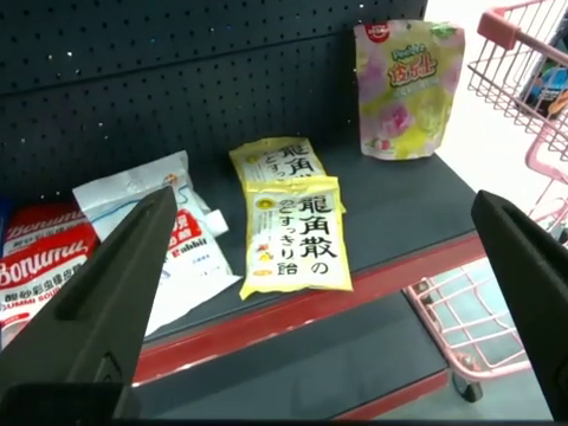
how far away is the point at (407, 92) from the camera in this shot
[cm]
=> ~57.5 centimetres
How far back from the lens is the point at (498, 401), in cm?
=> ~83.3 centimetres
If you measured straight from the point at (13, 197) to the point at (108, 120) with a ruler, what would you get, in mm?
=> ~182 millimetres
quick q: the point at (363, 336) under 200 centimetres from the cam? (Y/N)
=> Y
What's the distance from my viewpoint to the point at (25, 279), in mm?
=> ~443 millimetres
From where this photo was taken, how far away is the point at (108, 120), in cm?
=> ~53.8 centimetres
